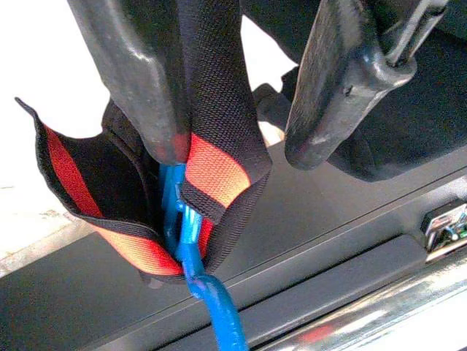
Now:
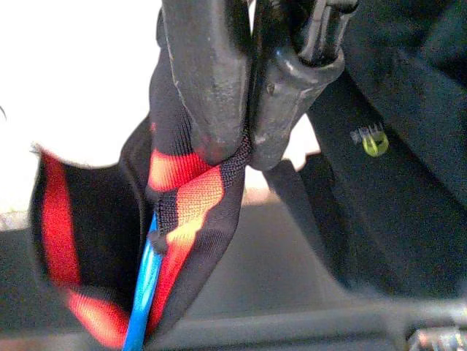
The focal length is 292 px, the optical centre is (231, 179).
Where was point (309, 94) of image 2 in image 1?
on the gripper
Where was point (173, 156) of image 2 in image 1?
moved
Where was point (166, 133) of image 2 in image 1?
moved
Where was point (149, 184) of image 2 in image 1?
moved
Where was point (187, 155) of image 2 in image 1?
moved
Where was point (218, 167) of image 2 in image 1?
moved
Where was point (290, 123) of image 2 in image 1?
on the gripper
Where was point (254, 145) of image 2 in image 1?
on the gripper
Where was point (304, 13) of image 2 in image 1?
on the gripper
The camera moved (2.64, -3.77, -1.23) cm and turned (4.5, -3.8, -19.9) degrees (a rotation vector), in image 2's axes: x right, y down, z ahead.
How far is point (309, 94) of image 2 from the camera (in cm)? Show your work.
Match in image 1: it moves with the camera, so can't triangulate
Depth ≈ 6.2 cm
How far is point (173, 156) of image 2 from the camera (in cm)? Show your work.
Match in image 1: it moved, so can't triangulate
Depth ≈ 8.8 cm
